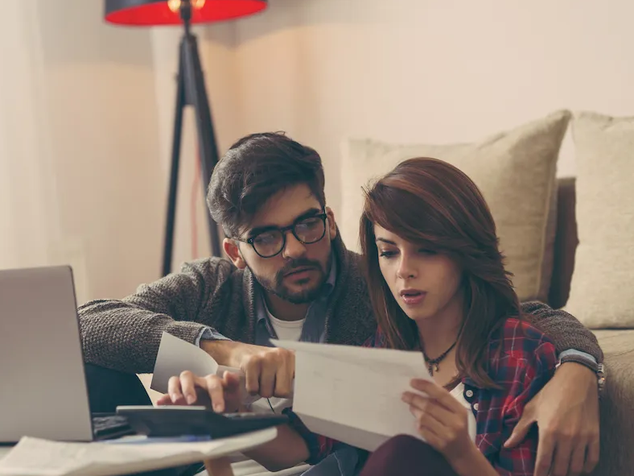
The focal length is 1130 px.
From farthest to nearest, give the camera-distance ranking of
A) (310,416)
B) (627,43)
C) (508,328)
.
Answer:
(627,43)
(508,328)
(310,416)

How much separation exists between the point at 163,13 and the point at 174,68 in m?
0.23

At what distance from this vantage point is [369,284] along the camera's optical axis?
156 centimetres

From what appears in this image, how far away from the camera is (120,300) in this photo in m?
1.75

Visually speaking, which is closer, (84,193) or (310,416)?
(310,416)

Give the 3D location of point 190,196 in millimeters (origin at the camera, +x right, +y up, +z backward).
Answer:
(-385, 127, -3404)

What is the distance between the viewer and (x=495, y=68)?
2.80 m

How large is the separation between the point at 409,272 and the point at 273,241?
236 mm

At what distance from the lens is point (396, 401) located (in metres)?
1.19

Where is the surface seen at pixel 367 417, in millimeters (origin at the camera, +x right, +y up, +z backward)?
(54, -193, -1213)

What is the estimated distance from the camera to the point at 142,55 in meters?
3.45

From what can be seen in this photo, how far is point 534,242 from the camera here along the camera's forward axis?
7.56ft

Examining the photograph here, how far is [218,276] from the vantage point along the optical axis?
184 centimetres

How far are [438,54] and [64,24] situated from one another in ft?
3.64

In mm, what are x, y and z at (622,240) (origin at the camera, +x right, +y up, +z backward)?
(566, -4, -2113)

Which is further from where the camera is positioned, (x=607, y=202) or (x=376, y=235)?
(x=607, y=202)

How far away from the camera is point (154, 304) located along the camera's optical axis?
1.80m

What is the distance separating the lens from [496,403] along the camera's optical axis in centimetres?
141

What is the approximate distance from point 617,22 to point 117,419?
5.54 feet

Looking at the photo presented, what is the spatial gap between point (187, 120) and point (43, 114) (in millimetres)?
478

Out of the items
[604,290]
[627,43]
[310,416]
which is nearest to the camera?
[310,416]

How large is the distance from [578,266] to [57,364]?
1.27 meters

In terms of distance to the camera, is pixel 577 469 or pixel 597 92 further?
pixel 597 92
